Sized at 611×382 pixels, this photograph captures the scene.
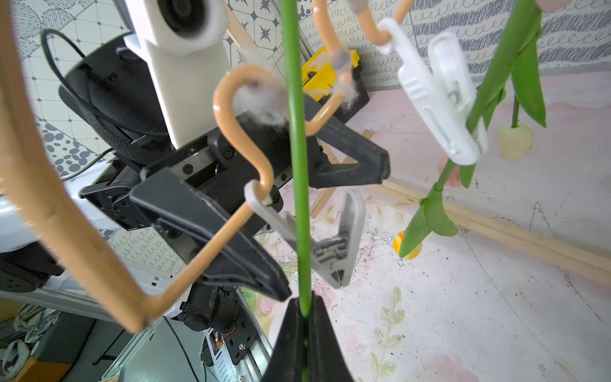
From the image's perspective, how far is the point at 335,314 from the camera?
0.39 metres

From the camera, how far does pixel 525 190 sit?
1.086ft

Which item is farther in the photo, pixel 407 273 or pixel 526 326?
pixel 407 273

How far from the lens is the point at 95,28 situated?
0.49 metres

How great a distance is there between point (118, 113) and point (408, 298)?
0.42m

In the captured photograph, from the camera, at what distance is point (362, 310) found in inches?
14.56

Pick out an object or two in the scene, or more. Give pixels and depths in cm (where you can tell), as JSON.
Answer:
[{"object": "white clothespin", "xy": [439, 99], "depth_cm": 9.5}, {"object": "grey clothespin", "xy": [334, 245]}]

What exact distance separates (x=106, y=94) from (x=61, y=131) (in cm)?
55.0

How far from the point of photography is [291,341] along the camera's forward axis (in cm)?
6.8

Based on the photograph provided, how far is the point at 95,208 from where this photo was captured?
0.22m

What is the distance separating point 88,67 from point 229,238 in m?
0.16

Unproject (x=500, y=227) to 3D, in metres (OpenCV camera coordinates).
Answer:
(0.266, 0.051, 0.287)

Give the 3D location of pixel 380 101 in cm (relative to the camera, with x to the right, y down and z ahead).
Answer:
(24.1, -24.5, 66.3)

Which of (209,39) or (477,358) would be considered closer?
(209,39)

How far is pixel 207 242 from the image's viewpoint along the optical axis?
0.286 ft

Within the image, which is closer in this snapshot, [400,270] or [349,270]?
[349,270]

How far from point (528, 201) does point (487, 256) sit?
10.2 centimetres

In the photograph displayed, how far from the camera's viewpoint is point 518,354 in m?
0.25
